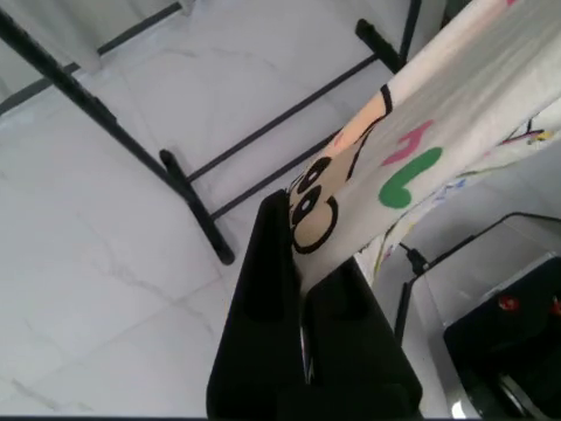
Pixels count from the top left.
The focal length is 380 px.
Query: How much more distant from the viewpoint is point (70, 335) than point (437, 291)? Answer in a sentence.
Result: Point (70, 335) is farther by 294 mm.
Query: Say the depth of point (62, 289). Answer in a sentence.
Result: The depth is 1045 mm.
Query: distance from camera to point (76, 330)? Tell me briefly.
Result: Around 1008 mm.
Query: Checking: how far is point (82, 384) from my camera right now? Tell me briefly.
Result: About 964 mm.
